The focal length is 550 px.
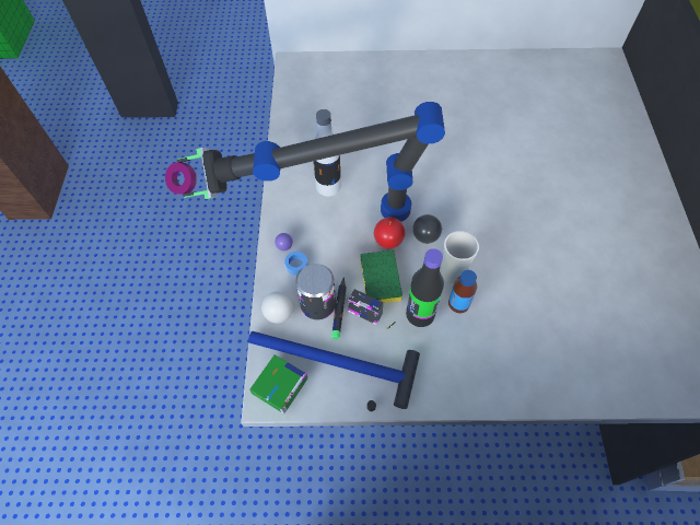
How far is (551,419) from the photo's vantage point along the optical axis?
1.024m

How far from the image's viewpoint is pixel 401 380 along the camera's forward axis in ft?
3.415

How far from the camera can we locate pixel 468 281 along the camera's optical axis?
104.2 centimetres

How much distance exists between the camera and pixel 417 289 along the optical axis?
1.003m

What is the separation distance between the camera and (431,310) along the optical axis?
1056 mm

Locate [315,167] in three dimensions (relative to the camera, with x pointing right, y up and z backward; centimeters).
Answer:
(-7.7, 21.1, -122.4)

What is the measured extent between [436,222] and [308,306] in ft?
1.094

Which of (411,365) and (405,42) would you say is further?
(405,42)

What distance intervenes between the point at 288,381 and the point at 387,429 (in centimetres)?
77.9

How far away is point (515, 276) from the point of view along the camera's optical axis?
1.178 metres

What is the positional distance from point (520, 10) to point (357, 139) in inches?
29.10

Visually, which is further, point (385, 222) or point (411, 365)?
point (385, 222)

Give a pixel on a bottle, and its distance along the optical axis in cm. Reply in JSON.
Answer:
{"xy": [426, 290], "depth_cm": 99.3}

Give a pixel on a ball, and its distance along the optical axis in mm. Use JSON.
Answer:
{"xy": [427, 229], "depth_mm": 1172}

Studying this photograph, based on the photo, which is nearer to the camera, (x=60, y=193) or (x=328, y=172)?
(x=328, y=172)

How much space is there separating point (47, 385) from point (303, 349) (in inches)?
46.52

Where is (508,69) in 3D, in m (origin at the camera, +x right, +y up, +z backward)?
(0.433, 0.528, -1.505)

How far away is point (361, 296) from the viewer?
1.093 meters

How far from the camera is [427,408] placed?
103.7 centimetres
